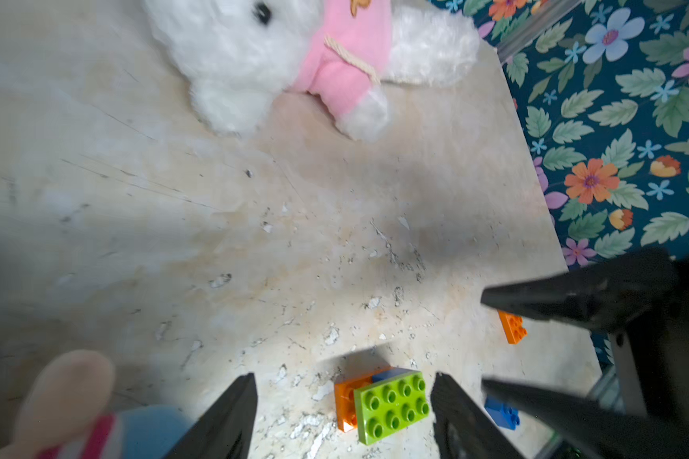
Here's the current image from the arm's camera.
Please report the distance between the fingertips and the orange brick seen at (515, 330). about 36.5 cm
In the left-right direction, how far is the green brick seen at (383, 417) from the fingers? right 2.6 cm
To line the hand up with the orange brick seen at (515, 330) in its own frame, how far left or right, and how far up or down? right 23.3 cm, then down 18.6 cm
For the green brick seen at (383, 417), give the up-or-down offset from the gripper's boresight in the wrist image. down 11.0 cm
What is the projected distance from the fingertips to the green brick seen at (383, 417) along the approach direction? about 5.5 cm
